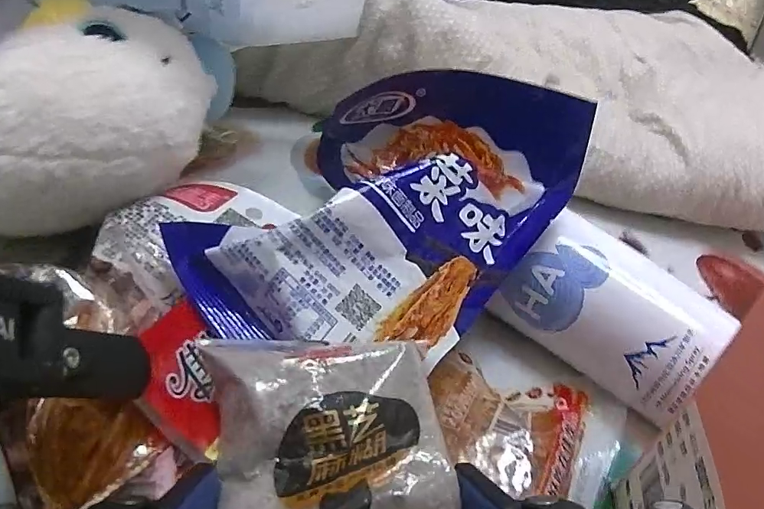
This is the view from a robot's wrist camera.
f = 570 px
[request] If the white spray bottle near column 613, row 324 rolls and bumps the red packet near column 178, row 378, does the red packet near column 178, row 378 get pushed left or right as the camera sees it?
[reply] Left.
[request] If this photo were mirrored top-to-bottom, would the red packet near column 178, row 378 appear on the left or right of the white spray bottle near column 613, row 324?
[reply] Left.
